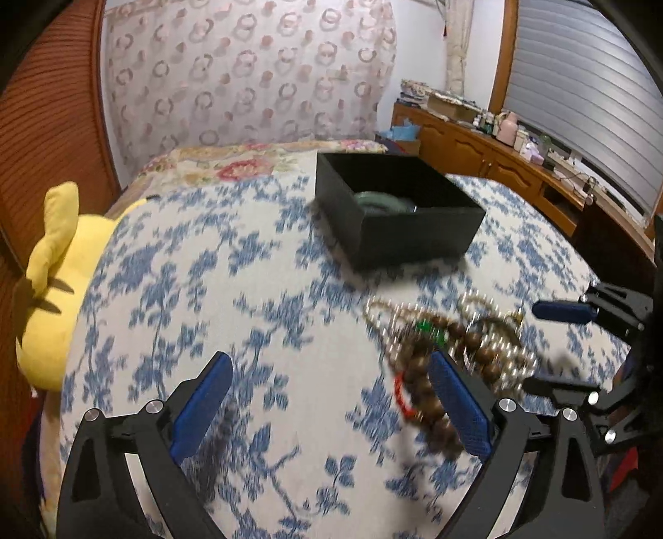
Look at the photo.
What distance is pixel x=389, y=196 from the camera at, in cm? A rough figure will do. 27cm
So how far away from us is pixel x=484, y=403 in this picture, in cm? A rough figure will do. 7cm
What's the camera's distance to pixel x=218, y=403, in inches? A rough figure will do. 4in
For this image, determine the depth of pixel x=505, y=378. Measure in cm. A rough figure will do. 13cm
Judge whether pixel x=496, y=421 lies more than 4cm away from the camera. yes
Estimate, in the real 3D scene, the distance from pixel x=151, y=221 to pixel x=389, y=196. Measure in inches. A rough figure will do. 11in
